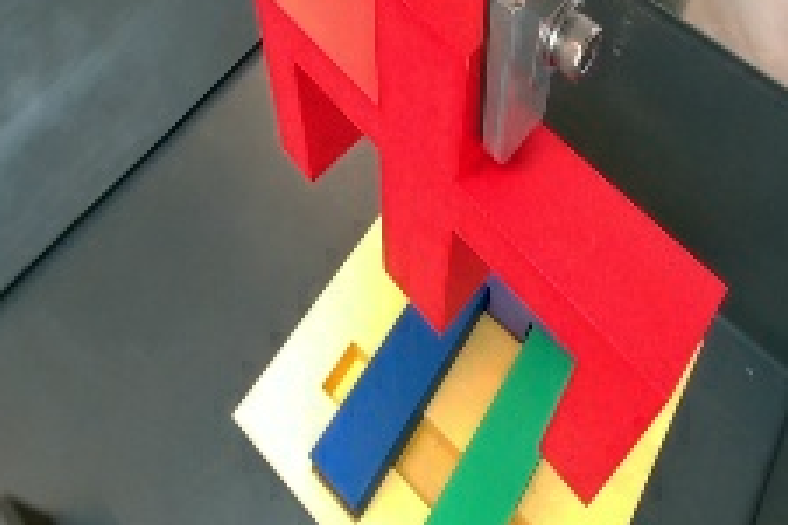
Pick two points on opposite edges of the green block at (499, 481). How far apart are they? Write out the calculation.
Real size ≈ 3.8 cm
Opposite edges: (460, 462), (522, 493)
Size in pixels = √((522 - 460)² + (493 - 462)²) = 69 px
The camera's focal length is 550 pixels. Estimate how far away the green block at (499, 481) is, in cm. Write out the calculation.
Depth = focal length × real size / size in pixels = 550 × 3.8 / 69 = 30.3 cm
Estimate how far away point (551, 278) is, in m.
0.128
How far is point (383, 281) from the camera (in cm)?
40.0
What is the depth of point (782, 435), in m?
0.405
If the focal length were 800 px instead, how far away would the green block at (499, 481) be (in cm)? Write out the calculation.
Depth = focal length × real size / size in pixels = 800 × 3.8 / 69 = 44.1 cm
